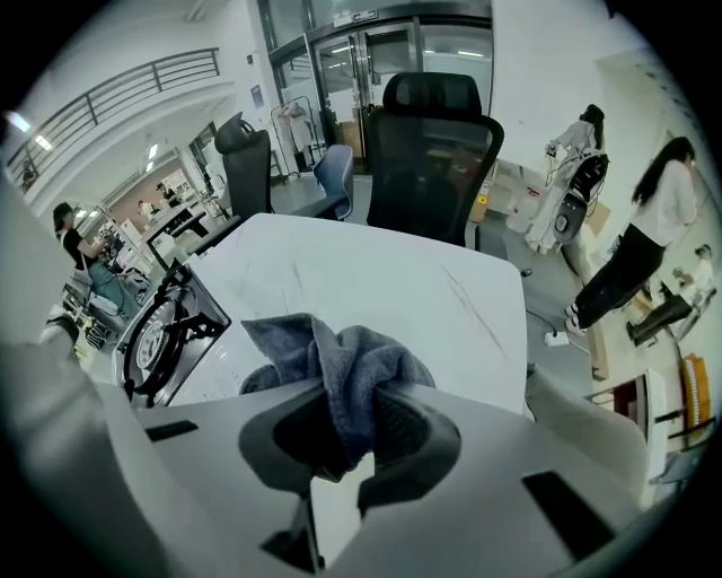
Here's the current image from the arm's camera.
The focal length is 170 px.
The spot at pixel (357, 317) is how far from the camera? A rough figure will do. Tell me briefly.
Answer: Looks like 22 centimeters.
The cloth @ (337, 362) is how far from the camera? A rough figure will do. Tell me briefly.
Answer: Looks like 9 centimeters.
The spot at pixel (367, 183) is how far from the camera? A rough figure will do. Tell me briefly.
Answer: Looks like 251 centimeters.
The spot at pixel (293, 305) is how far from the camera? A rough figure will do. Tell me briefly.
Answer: Looks like 24 centimeters.
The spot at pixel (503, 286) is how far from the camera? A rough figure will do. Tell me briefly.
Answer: Looks like 22 centimeters.
